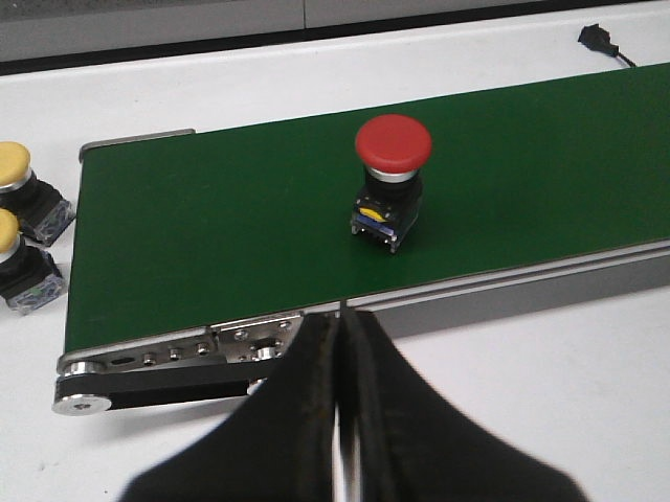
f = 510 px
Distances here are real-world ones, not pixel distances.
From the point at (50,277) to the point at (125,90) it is 21.5 cm.
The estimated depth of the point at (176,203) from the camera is 32.8 cm.
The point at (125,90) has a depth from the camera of 49.1 cm.
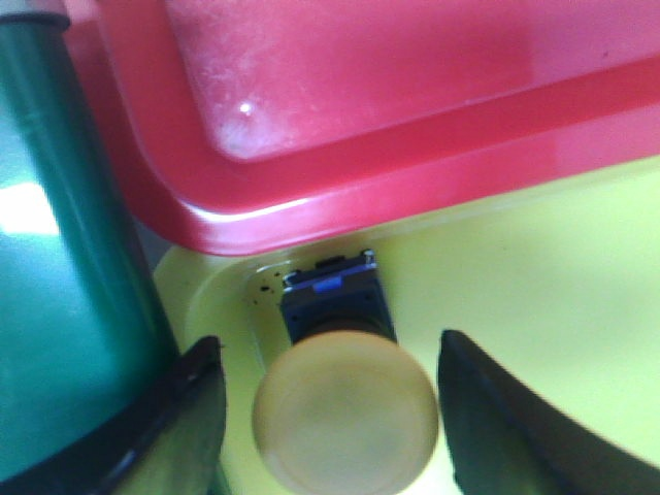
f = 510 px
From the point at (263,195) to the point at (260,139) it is 2.7 cm.
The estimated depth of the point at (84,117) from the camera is 10.5 cm.
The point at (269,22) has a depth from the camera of 15.5 cm.
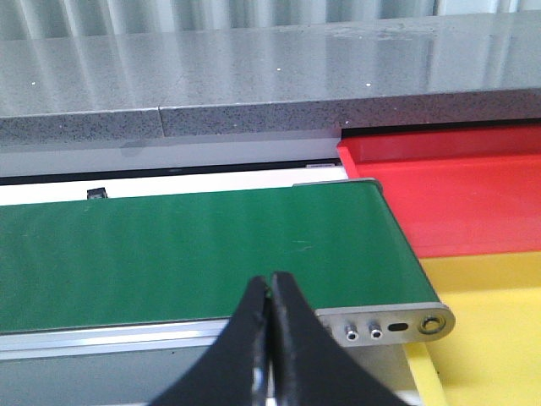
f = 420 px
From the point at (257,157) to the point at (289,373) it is 49.1 cm.
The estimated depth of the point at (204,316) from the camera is 24.3 cm.
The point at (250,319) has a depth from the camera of 8.7 cm.
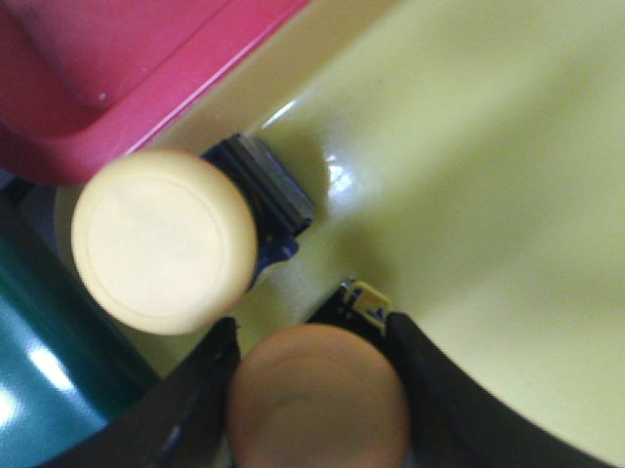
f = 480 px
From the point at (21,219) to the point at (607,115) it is 17.0 cm.
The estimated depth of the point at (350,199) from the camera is 16.6 cm.
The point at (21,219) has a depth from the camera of 12.3 cm.
